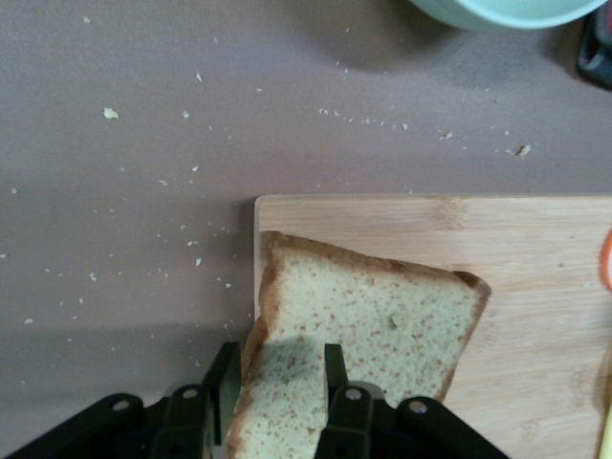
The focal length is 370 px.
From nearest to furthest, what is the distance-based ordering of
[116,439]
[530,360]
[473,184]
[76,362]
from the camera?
[116,439]
[76,362]
[473,184]
[530,360]

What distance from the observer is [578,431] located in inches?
9.89

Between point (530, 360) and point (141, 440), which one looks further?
point (530, 360)

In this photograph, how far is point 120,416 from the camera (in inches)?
4.09

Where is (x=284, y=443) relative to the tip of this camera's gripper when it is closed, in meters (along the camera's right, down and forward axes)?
(-0.001, 0.043, 0.014)

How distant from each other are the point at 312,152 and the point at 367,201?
0.036 meters

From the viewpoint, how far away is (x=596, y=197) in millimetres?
208

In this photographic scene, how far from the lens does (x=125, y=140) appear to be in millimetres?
159

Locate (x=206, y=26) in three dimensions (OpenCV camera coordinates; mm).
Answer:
(-43, -87, 156)

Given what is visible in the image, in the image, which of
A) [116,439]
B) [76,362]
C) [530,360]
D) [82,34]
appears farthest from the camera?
[530,360]

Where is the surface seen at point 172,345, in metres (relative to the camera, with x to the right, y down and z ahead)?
(-0.068, 0.058, 0.186)

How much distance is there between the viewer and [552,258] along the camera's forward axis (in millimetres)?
210

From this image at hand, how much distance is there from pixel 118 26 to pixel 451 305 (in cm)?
19.2

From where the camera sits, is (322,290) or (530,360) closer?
(322,290)

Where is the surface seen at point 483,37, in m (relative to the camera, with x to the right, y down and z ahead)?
(0.088, -0.097, 0.184)

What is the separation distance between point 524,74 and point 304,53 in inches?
4.70

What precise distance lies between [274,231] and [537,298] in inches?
6.34

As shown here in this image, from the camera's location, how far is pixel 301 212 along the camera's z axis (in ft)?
0.568

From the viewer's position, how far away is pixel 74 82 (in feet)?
0.490

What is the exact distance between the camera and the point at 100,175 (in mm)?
160

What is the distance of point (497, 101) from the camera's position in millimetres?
194

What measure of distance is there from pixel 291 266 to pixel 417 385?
3.70 inches

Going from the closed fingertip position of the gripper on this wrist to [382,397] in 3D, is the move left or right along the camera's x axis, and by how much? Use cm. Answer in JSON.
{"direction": "right", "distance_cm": 3.6}

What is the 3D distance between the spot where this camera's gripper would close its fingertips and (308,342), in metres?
0.015

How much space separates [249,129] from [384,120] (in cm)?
6.7

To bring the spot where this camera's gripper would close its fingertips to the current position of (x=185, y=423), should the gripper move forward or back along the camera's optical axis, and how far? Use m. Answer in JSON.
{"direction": "back", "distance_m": 0.062}
